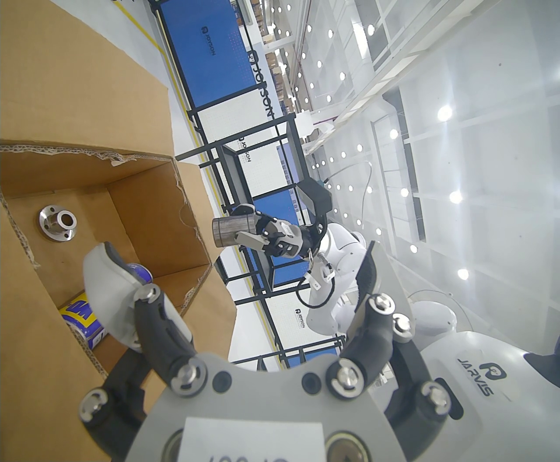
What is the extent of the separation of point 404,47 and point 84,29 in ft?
16.07

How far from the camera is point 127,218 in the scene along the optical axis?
1.378 ft

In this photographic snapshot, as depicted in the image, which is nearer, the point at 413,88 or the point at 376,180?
the point at 413,88

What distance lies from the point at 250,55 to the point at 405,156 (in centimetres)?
377.0

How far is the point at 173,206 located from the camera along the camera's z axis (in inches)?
16.47

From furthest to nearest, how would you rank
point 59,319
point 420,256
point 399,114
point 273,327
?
point 420,256 → point 399,114 → point 273,327 → point 59,319

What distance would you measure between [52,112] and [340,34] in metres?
5.86

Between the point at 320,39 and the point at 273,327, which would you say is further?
the point at 320,39

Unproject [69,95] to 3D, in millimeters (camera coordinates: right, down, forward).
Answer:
(-186, -131, 180)

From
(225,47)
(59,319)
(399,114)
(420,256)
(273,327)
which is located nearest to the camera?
(59,319)

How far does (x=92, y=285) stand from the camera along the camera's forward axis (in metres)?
0.08

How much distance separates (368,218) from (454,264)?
2.22m

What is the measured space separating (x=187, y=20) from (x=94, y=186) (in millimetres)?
3590

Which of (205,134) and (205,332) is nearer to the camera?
(205,332)

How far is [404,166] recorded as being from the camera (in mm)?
4552

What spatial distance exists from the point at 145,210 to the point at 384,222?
6.06 metres

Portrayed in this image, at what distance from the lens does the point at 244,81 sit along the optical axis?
2.75 metres

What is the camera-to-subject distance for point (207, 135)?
2.95 m

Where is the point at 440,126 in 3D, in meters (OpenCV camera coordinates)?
(3.253, -2.040, 3.730)

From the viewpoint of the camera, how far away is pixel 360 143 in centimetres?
533.5

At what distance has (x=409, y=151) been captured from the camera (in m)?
4.40

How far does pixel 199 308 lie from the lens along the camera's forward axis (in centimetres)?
33.5

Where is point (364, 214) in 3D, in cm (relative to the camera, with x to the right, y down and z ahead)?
(274.3, -57.0, 589.1)
